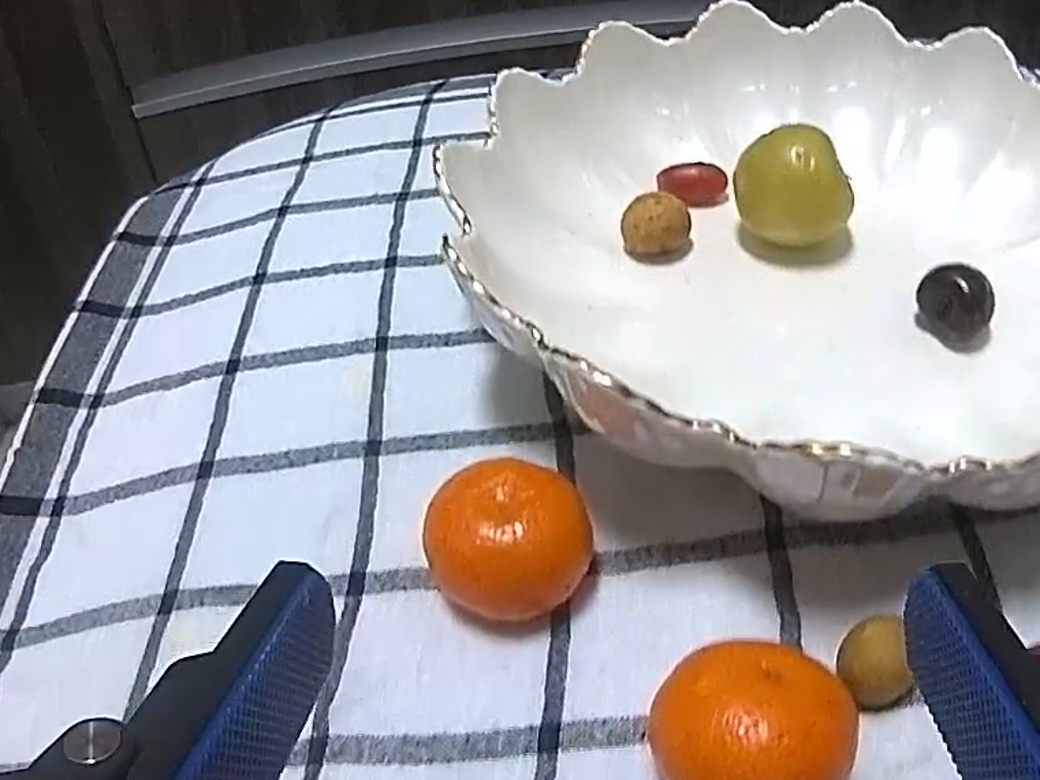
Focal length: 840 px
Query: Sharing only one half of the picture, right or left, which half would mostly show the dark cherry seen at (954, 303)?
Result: right
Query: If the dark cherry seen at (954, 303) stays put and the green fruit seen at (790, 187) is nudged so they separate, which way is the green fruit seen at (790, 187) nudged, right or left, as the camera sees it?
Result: left
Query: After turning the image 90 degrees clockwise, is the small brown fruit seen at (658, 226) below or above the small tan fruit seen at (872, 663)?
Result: above
